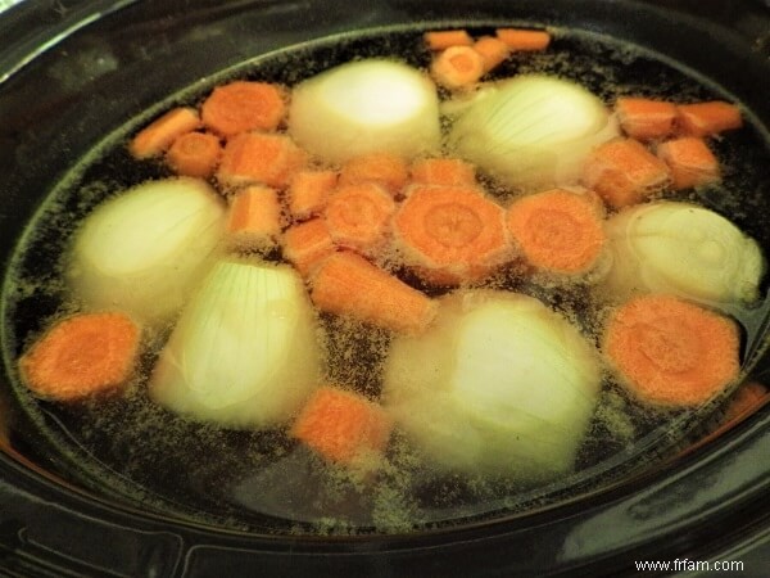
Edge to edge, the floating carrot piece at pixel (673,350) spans 45 mm.
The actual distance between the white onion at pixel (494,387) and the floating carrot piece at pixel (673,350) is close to 60 mm.
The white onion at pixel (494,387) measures 67 mm across.
